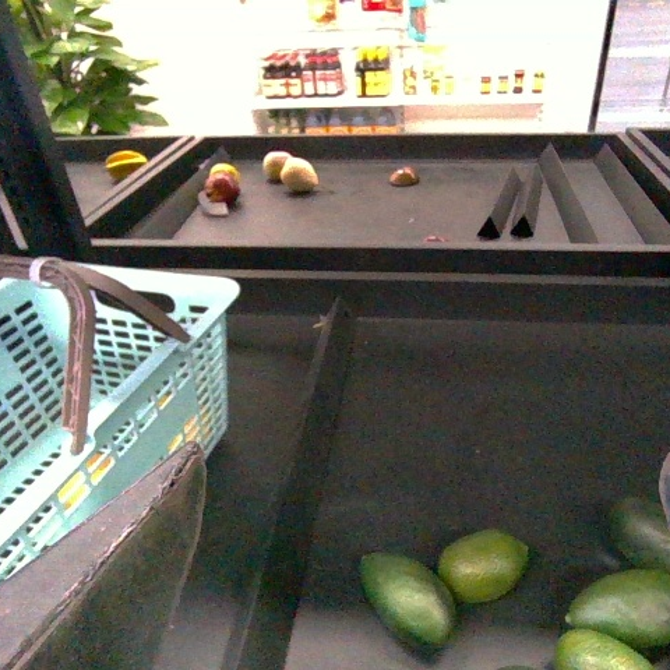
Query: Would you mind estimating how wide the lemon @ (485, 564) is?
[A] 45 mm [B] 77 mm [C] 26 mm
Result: [B] 77 mm
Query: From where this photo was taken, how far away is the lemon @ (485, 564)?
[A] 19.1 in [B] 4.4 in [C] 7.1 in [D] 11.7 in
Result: [A] 19.1 in
